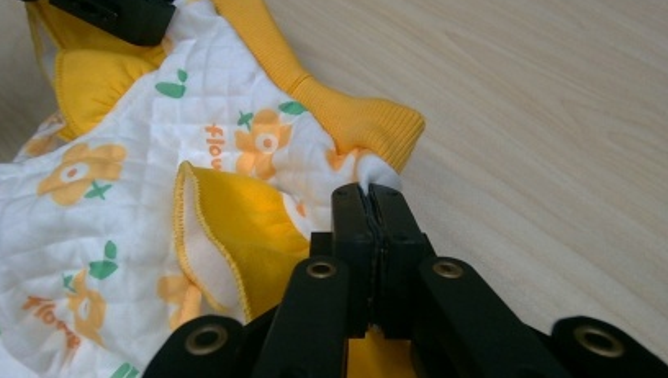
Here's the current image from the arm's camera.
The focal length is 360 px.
How far does point (326, 321) sit from point (308, 115)?
a) 11.7 centimeters
b) 8.0 centimeters
Answer: b
What distance separates point (105, 66) from the camera?
a) 3.5 centimeters
b) 15.5 centimeters
c) 7.4 centimeters
Answer: b
Find the distance between point (621, 112) and point (22, 112).
a) 32.2 centimeters
b) 46.4 centimeters
Answer: a
